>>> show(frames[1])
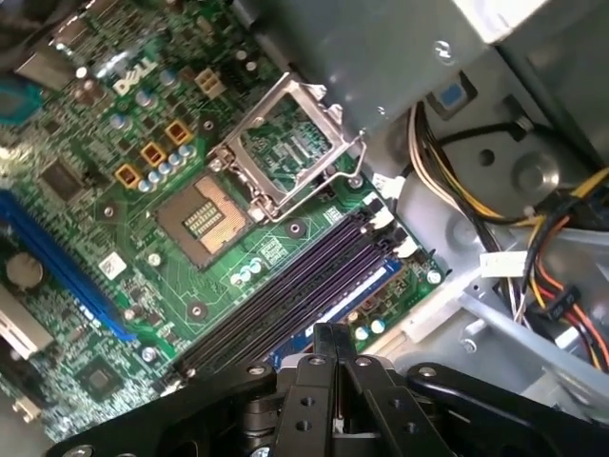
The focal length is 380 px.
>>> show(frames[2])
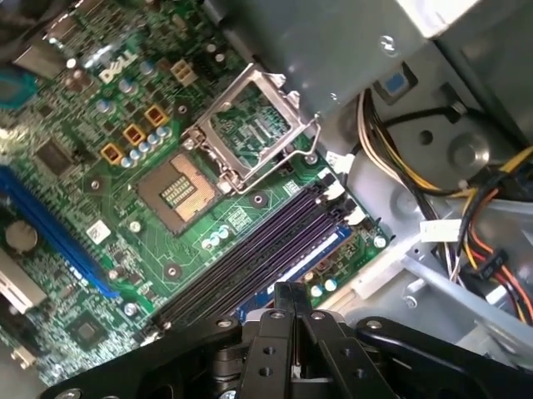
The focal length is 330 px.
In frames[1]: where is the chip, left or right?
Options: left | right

left

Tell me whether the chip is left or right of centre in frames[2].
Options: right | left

left

